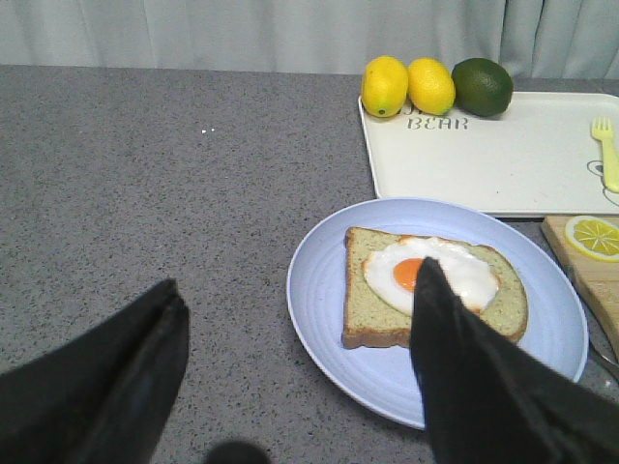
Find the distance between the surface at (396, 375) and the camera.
34.4 centimetres

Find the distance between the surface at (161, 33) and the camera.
69.9 centimetres

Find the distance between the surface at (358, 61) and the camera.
73.2 centimetres

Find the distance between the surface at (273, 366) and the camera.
35.0 centimetres

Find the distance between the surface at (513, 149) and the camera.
58.1 centimetres

